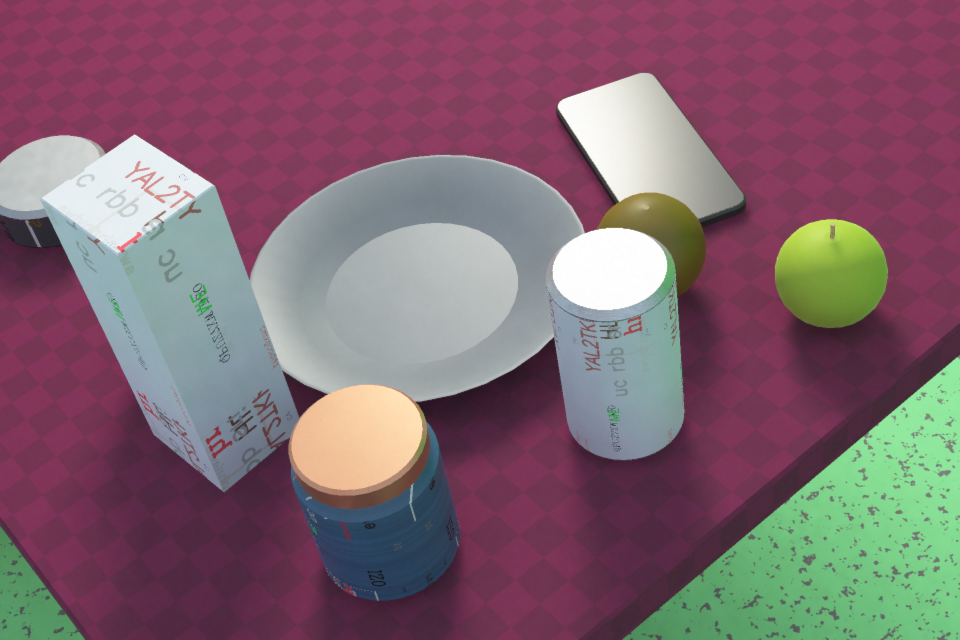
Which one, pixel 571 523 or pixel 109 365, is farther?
pixel 109 365

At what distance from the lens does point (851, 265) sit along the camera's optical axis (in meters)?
0.821

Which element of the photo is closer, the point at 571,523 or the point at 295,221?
the point at 571,523

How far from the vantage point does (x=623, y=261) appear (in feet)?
2.466

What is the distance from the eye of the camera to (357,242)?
0.961m

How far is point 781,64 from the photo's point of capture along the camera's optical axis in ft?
3.387

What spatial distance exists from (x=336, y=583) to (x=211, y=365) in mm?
133

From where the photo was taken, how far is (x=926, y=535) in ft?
5.383

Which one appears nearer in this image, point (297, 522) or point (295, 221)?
point (297, 522)

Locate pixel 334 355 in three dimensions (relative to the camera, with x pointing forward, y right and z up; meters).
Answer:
(0.892, -0.088, -0.021)

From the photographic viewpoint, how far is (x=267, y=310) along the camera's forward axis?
91.1 cm

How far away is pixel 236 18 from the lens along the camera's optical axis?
1.166 m

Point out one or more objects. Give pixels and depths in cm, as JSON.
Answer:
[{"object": "jar", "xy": [374, 492], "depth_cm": 70.9}, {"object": "box", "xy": [176, 307], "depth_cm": 74.8}]

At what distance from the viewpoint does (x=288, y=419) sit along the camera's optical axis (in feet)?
2.803

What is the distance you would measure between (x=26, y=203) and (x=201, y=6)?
0.895 ft

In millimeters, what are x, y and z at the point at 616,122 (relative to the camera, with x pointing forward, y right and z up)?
(1002, 93, 134)

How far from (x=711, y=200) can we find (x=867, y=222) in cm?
9.7

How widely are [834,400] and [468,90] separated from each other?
14.87 inches
